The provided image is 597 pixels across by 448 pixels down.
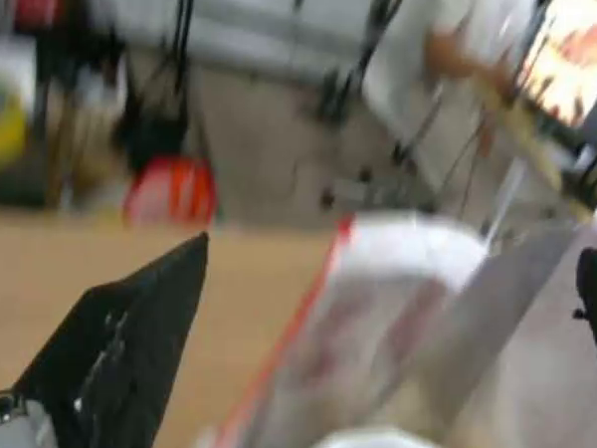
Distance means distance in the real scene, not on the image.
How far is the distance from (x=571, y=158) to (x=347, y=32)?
1.982 metres

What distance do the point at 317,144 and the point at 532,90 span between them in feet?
5.166

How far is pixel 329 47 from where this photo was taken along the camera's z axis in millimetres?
3011

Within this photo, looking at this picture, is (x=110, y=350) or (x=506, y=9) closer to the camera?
(x=110, y=350)

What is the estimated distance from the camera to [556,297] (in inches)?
12.68

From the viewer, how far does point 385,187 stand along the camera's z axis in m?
2.639

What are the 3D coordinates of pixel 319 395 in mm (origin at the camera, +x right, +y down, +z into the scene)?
(14, 84, 310)

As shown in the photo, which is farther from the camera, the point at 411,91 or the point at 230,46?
the point at 230,46

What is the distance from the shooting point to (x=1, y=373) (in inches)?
17.70

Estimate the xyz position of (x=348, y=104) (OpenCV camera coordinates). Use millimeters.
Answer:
(340, -591, 3232)

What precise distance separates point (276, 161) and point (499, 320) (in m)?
2.196

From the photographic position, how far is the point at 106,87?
6.390 ft

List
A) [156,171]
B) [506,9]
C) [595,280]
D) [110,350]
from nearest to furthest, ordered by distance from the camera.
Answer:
[110,350], [595,280], [156,171], [506,9]

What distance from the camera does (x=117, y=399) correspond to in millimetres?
91

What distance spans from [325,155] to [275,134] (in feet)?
0.956

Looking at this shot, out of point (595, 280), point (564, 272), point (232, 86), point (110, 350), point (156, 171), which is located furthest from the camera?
point (232, 86)

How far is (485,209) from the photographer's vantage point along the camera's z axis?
1.744 m

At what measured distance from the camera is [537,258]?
29.7 cm

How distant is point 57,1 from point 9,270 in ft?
6.725

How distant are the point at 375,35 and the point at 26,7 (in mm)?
1454

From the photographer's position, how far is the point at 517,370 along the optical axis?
1.165 ft

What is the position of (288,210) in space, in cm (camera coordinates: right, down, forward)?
(-4.2, -4.3, 226.5)

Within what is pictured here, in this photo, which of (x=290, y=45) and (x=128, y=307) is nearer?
(x=128, y=307)
